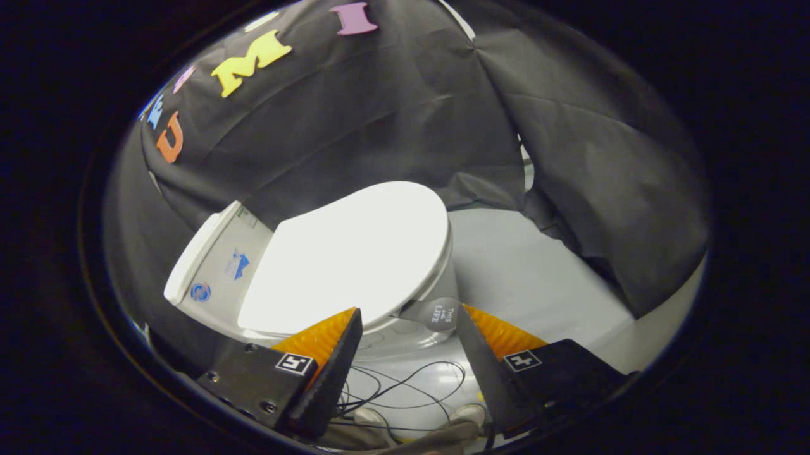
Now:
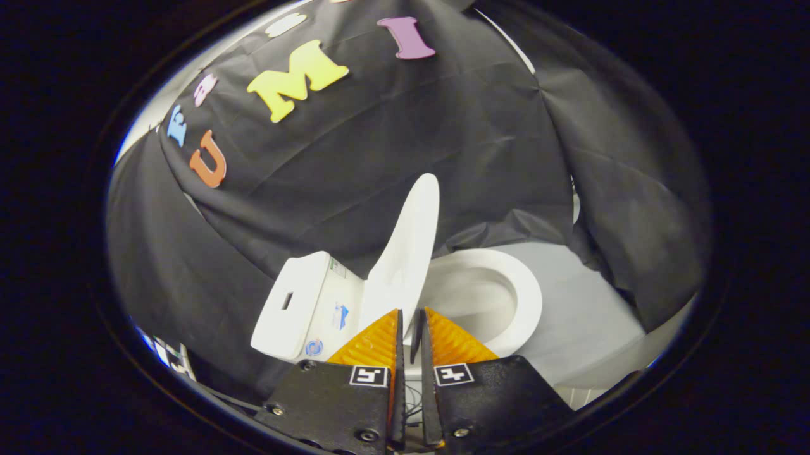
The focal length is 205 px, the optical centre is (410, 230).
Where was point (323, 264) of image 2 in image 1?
[230, 211]
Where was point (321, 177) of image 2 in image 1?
[260, 144]
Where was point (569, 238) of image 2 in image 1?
[522, 203]
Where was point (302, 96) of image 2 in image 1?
[250, 73]
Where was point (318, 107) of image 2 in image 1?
[260, 80]
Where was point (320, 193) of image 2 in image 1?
[259, 160]
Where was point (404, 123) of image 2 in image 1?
[336, 87]
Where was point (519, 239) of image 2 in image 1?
[465, 204]
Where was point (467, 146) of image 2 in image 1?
[400, 105]
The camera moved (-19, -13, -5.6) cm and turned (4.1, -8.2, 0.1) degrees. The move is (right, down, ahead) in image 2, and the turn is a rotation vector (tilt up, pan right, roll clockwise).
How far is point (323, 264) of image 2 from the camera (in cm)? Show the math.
Same point in image 1: (230, 211)
Lens distortion: too large to triangulate
Estimated depth ≈ 51.6 cm
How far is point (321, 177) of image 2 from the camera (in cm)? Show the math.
Same point in image 1: (260, 144)
Lens distortion: too large to triangulate
Estimated depth ≈ 86.6 cm
